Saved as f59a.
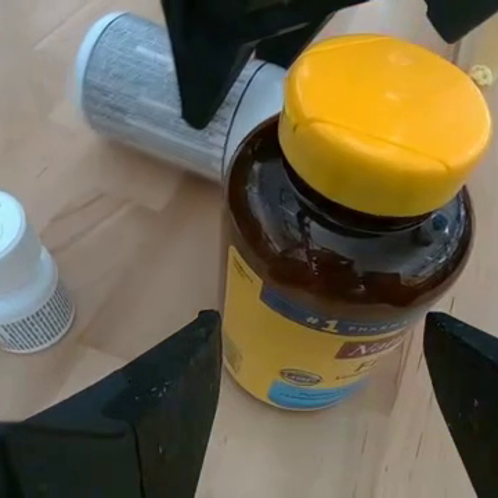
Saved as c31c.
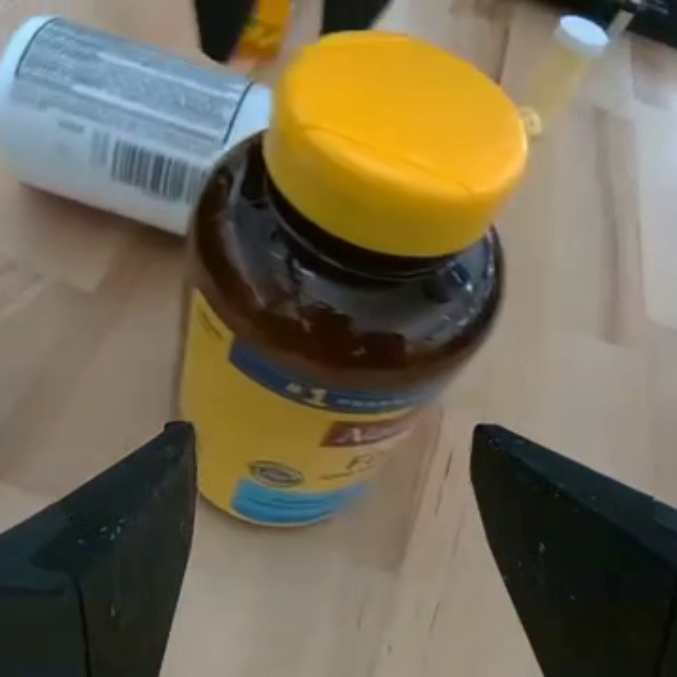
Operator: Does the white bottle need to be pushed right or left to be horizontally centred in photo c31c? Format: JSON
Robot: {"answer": "right"}
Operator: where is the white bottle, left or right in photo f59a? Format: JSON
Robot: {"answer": "left"}
